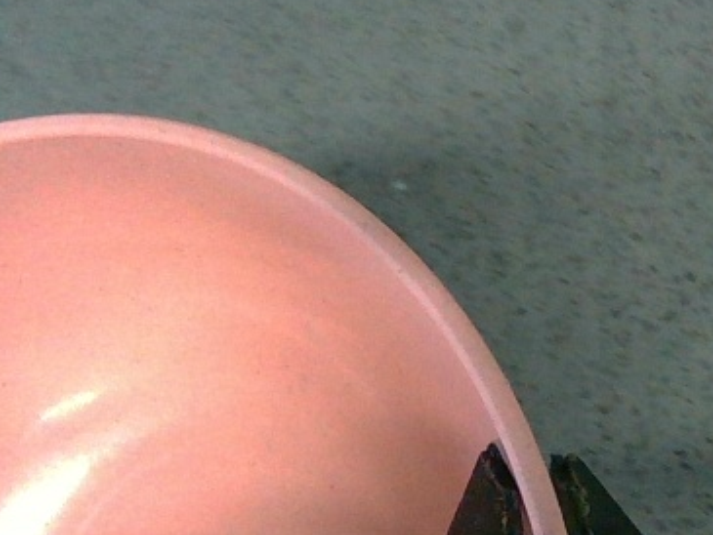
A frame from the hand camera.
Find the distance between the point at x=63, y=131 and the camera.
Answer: I'd say 11.0 centimeters.
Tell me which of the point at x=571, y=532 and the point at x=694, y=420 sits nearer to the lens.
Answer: Pretty sure it's the point at x=571, y=532.
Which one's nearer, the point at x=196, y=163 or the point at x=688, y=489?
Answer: The point at x=196, y=163 is in front.
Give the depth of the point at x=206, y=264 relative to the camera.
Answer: The camera is 13.5 centimeters from the point at x=206, y=264.
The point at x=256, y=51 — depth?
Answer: Looks like 30.1 centimeters.
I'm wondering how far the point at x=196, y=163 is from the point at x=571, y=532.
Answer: They're about 6.6 centimeters apart.
